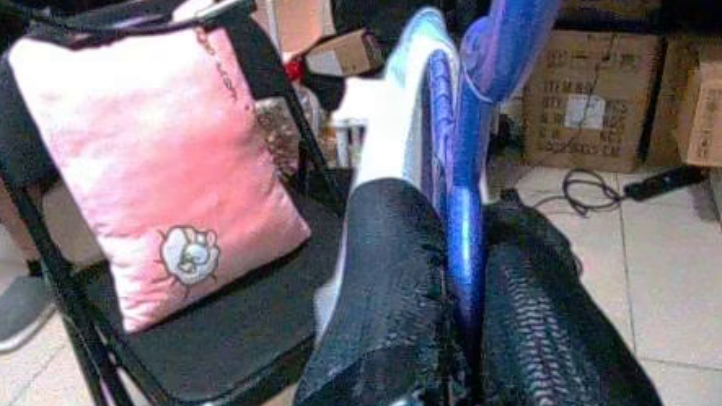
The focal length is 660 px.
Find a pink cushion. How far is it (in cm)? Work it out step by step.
Position in the image: (158, 185)
Edges: (69, 192), (254, 111)
Size in the image = sqrt((254 - 69)^2 + (192 - 111)^2) = 202 px
Actual size: about 25.1 cm
Distance = focal length * actual size / size in the image = 660 * 25.1 / 202 = 82.0 cm
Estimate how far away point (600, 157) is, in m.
1.662
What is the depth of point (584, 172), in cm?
167.4
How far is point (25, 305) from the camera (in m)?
1.387
